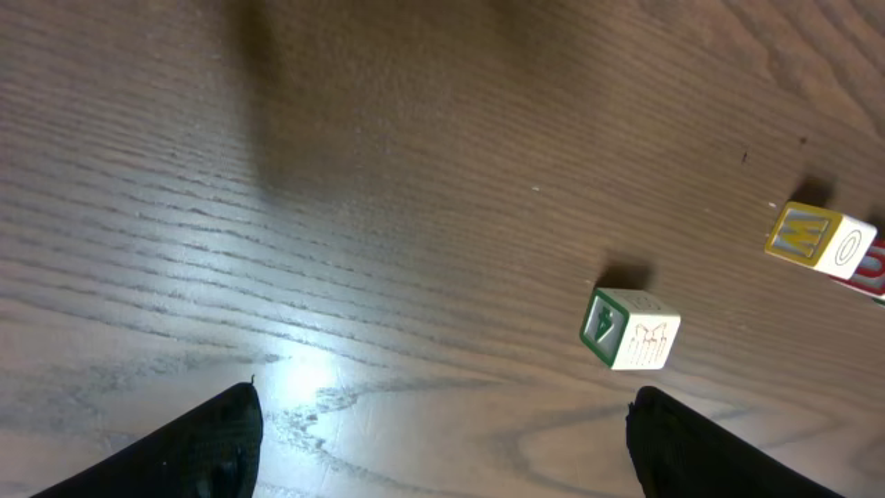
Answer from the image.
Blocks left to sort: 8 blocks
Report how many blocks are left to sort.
There are 8 blocks left to sort.
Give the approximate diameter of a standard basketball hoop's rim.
About 18 inches (46 cm)
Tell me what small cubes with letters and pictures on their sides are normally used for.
Children's play and learning letters
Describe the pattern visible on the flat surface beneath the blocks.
Wavy wood grain lines
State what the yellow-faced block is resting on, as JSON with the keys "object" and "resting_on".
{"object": "yellow-faced block", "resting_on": "wooden surface"}
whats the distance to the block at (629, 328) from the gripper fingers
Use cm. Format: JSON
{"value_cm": 13.5}
